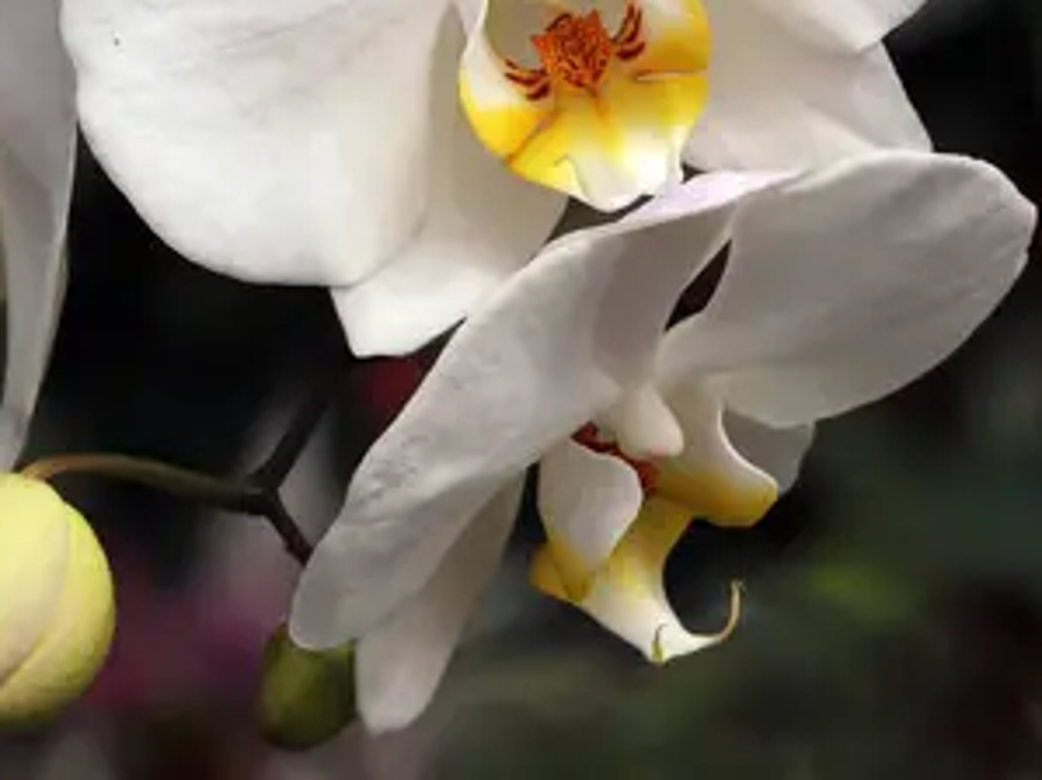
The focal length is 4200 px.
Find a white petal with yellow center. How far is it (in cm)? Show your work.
Location: (590, 81)
Opposite edges: (468, 116), (709, 50)
Apparent size = √((709 − 468)² + (116 − 50)²) = 250 px
Actual size ≈ 2.4 cm
Depth = focal length × actual size / apparent size = 4200 × 2.4 / 250 = 40.3 cm
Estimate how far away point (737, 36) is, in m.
0.414
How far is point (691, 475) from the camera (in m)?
0.420
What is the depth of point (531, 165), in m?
0.399
